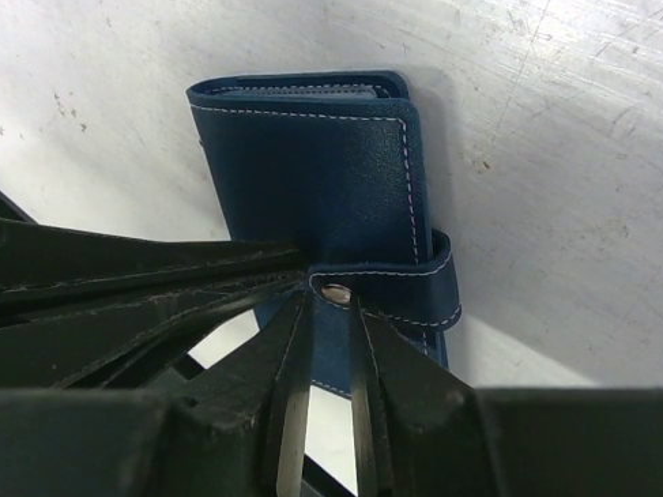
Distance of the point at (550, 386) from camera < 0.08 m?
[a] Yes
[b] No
b

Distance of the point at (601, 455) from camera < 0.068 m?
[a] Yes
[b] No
a

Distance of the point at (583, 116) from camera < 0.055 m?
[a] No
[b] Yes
a

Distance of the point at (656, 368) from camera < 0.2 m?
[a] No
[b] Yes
b

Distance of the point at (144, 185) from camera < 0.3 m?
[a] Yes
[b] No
a

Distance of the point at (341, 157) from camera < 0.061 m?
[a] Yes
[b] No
b

